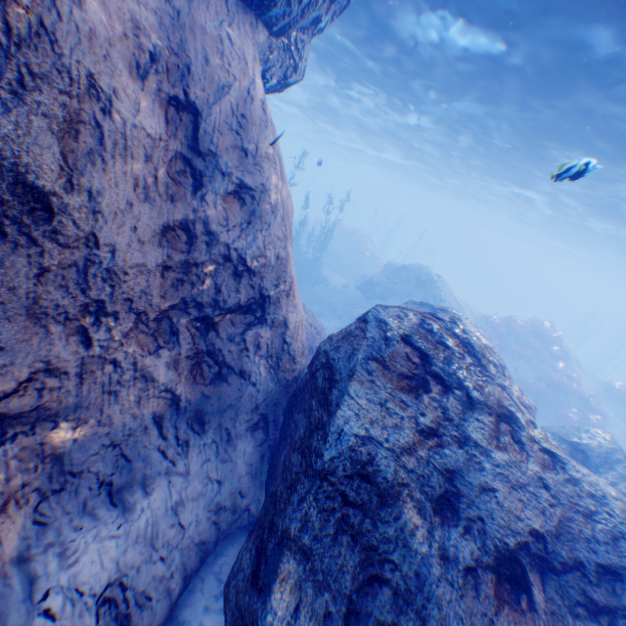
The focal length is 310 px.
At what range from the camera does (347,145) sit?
38.0 meters

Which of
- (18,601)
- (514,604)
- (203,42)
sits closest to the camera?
(18,601)

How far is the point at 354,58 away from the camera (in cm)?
1473

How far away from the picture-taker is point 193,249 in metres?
4.35

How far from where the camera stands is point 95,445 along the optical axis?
12.0ft

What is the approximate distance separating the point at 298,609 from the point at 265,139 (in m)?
6.12

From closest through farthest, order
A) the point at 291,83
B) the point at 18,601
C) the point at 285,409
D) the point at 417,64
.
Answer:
the point at 18,601 → the point at 285,409 → the point at 291,83 → the point at 417,64

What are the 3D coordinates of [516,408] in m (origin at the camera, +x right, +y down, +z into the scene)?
(3.47, 1.62, 5.33)

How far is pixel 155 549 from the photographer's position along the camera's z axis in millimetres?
3980

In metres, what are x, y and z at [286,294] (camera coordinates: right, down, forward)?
(-0.49, -0.33, 5.69)

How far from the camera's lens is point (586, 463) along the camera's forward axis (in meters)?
9.00

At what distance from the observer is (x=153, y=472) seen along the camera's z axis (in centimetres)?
423

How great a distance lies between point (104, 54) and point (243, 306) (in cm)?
337

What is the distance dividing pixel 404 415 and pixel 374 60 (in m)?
16.2

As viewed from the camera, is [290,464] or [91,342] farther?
[290,464]

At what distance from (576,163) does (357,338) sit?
452 centimetres

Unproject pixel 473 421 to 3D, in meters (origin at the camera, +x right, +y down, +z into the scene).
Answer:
(2.32, 1.56, 4.52)

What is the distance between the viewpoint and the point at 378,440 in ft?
12.2

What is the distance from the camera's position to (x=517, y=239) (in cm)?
5656

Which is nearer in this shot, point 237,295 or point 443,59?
point 237,295

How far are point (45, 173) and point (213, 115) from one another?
2.57 meters

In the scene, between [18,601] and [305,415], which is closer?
[18,601]

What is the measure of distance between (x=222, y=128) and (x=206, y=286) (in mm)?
2367
